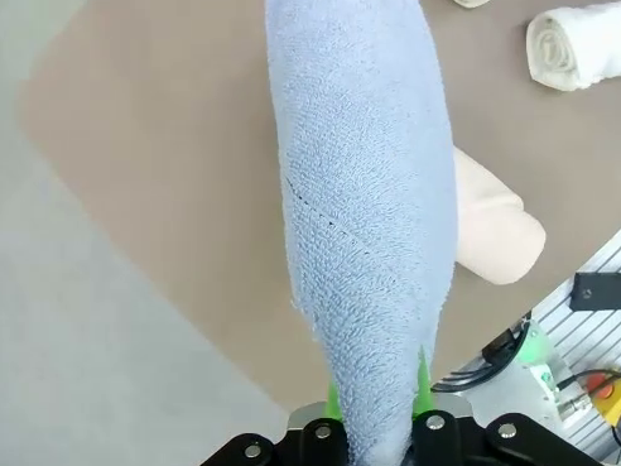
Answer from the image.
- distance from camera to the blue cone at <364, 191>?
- roughly 13.9cm
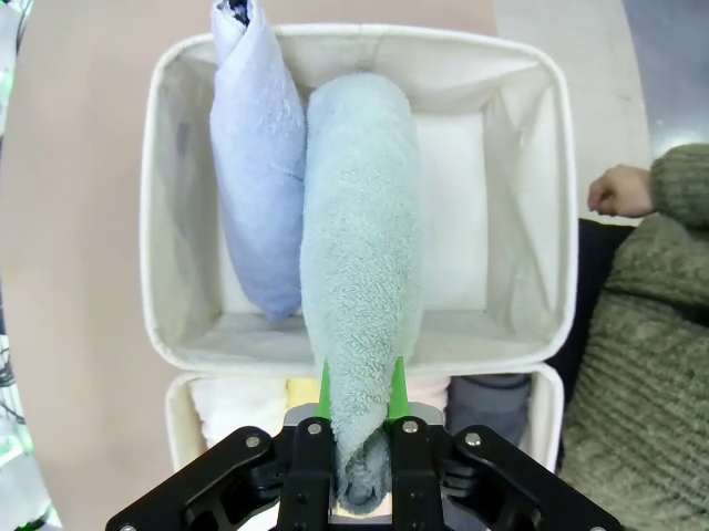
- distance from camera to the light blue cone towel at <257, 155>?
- roughly 23.6cm
